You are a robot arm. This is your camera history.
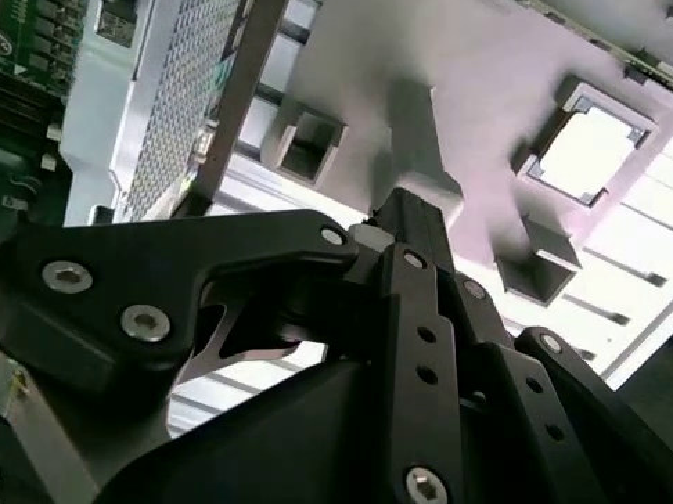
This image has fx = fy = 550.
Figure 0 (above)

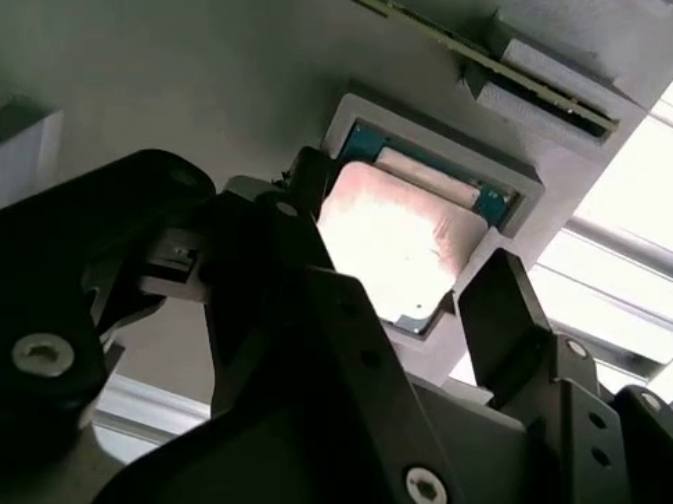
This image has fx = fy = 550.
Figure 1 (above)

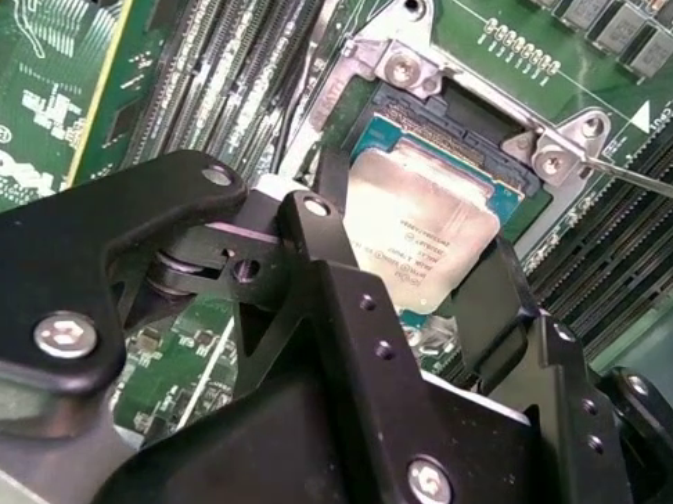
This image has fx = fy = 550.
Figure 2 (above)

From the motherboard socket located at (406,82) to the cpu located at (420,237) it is 4.0cm.
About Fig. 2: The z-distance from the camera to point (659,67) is 12.6cm.
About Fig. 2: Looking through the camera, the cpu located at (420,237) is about 14.5cm away.
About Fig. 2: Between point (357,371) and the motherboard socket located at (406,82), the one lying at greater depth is the motherboard socket located at (406,82).
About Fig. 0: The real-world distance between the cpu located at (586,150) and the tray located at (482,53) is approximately 8.2cm.
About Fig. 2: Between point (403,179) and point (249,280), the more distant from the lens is point (403,179).
